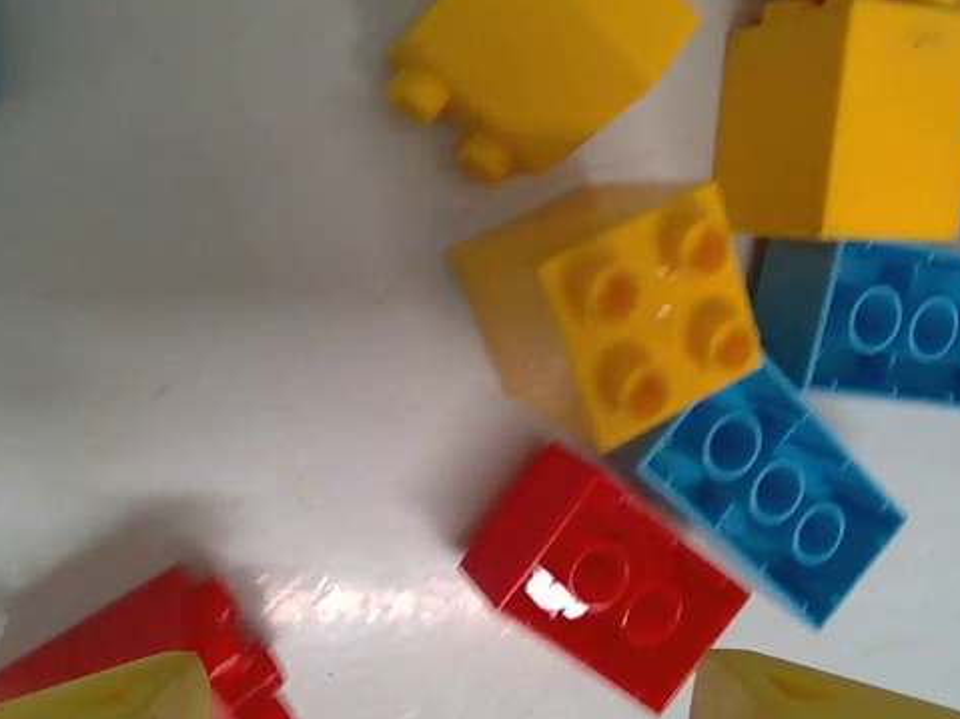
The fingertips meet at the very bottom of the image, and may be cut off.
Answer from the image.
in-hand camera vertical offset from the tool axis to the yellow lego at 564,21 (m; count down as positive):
-0.072
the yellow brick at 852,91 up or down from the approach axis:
up
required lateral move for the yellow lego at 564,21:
right
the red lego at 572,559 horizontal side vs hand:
right
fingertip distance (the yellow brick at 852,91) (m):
0.114
